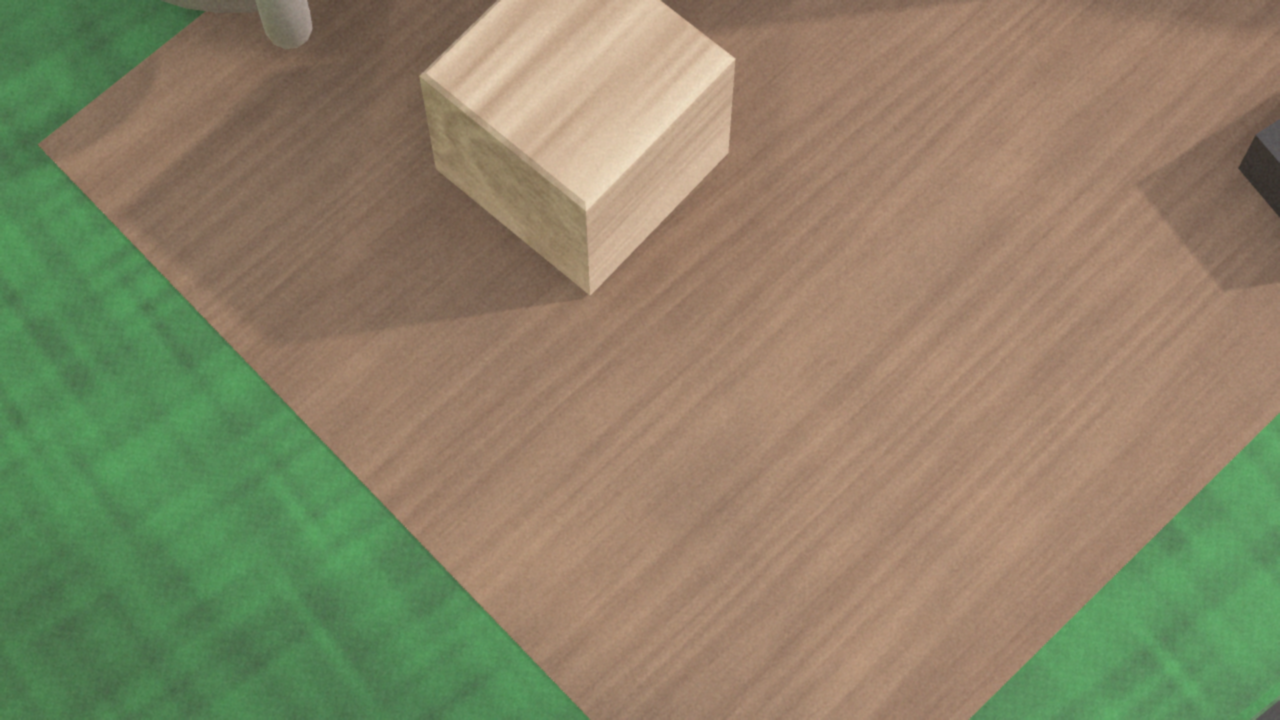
Query: Along the viewing direction, how far away is the point at (605, 195)? No need to be exact.
Result: 489 mm
Query: Along the viewing direction, how far away is the block at (579, 122)? No need to be exact.
Result: 492 mm
Query: Along the viewing direction, how far away is the point at (591, 262)? No need to be exact.
Result: 511 mm
Query: Along the viewing direction, how far away is the point at (615, 254)? No need to be exact.
Result: 521 mm
Query: Along the viewing direction, how far away is the point at (274, 8)? No need to be exact.
Result: 483 mm
Query: Along the viewing direction, how far away is the point at (1027, 550)? No need to be exact.
Result: 507 mm
